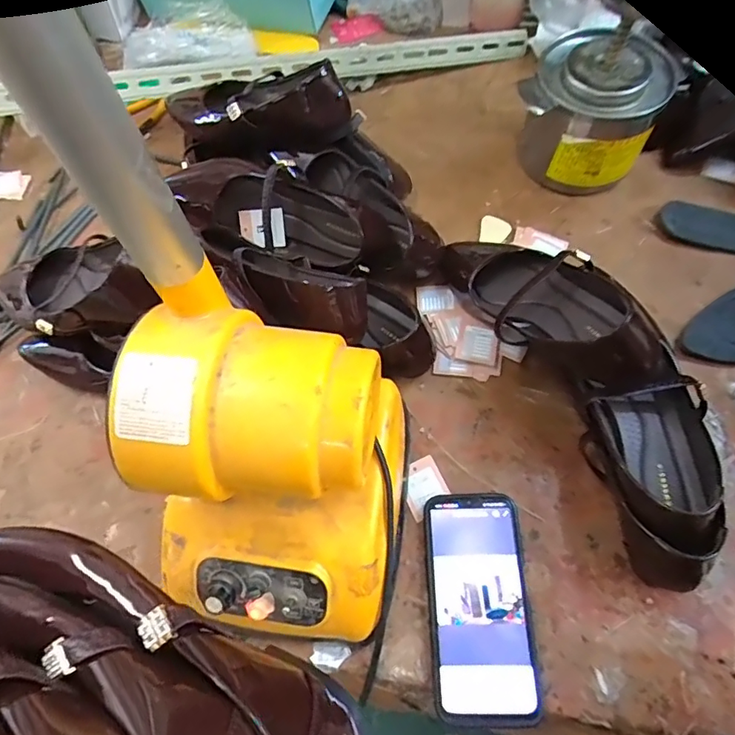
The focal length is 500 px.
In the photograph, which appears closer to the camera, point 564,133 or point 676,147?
point 564,133

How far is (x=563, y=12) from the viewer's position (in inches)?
26.32

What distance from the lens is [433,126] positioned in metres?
0.66

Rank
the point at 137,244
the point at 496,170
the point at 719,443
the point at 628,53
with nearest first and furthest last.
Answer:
the point at 137,244
the point at 719,443
the point at 628,53
the point at 496,170

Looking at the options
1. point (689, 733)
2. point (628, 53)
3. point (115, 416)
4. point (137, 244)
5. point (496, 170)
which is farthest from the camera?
point (496, 170)

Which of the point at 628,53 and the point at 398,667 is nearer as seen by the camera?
the point at 398,667

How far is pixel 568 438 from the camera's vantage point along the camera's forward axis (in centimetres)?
45.6

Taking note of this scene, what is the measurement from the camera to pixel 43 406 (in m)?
0.52

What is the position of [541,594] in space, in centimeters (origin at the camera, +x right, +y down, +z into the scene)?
(14.1, 18.4, 40.5)

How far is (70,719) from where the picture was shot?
0.669 feet

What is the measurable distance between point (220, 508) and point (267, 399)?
139 mm

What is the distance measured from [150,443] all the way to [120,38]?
0.79m

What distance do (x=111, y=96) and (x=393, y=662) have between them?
41.2cm

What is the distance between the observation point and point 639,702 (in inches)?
14.64

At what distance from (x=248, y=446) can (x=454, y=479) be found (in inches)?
9.11

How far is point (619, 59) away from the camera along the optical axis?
0.54 metres

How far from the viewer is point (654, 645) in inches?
15.26

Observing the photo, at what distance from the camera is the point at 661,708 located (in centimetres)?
36.8

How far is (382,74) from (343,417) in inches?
23.92

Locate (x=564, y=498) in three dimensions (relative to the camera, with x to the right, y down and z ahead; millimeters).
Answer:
(172, 114, 437)

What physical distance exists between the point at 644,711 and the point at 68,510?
19.95 inches

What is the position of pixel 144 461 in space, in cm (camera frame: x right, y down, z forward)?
(-12.9, 5.5, 28.9)

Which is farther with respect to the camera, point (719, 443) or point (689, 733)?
point (719, 443)
